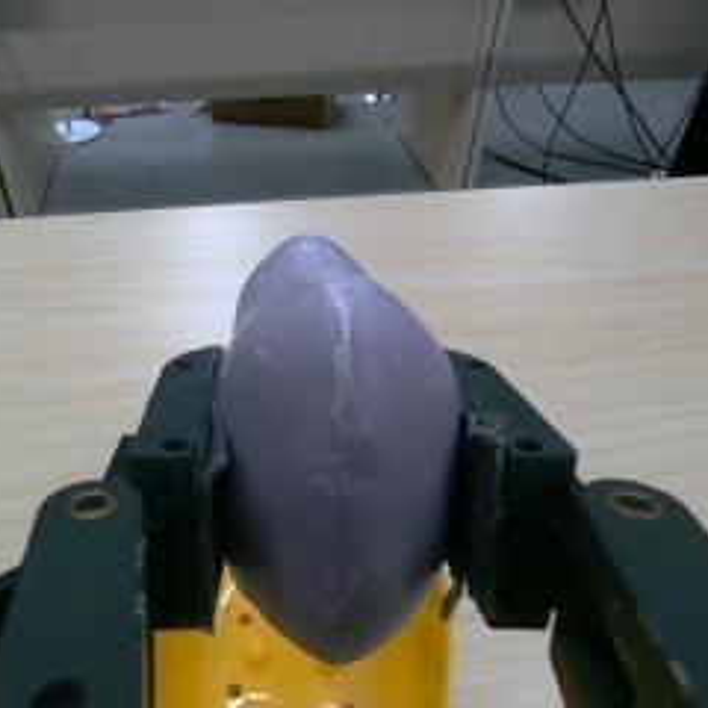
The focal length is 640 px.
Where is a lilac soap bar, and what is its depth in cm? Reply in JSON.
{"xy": [337, 390], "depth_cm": 7.2}
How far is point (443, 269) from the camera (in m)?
0.385
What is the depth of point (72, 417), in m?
0.286
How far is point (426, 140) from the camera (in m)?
2.233
